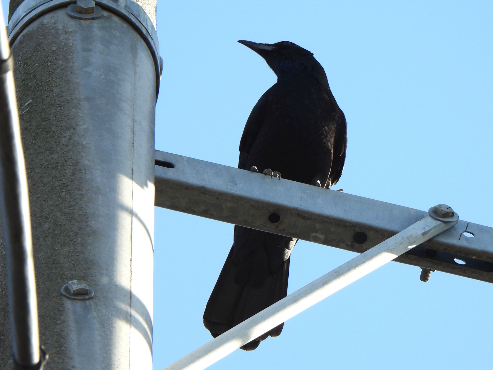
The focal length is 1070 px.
Query: In this picture, how far from the camera is the nut on bolt seen at <77, 290>? Report lengths in centimeters. Answer in JSON.
Result: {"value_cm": 138}
Query: Based on this photo, what's the distance between pixel <58, 150> and the nut on bolt seen at <77, 290>? Report lengths in centimeters. Answer in JSON.
Result: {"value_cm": 20}
Query: Is the separation between pixel <439, 219> and the camera under 80 cm? Answer in JSON.
Result: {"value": false}
Query: Distance of pixel <58, 150> from the lens? Report lengths in centimeters. Answer in JSON.
Result: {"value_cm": 146}
Query: Estimate the real-world distance between pixel <439, 219> and pixel <333, 209>. Report lengths in centimeters. Answer in JSON.
Result: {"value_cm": 16}
Query: Estimate how far from the lens pixel <333, 209> is. Report lengths in centimeters. Answer in JSON.
Result: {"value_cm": 162}
Query: What's the camera depth reading for pixel <9, 189>? Report lengths in centimeters. Answer in JSON.
Result: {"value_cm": 123}
